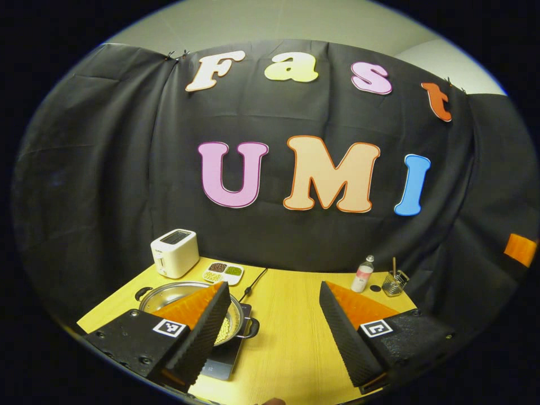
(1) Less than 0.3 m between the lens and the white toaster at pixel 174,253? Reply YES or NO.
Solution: NO
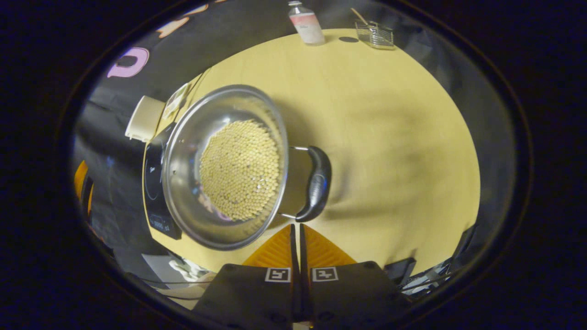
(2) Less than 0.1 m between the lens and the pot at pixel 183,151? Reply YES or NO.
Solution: NO
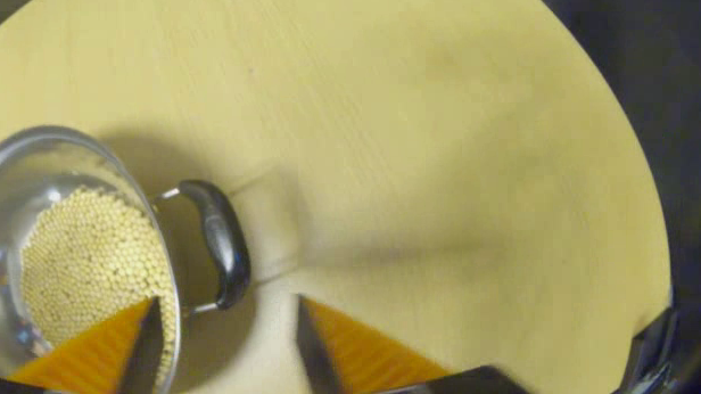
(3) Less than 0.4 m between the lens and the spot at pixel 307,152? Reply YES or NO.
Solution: YES
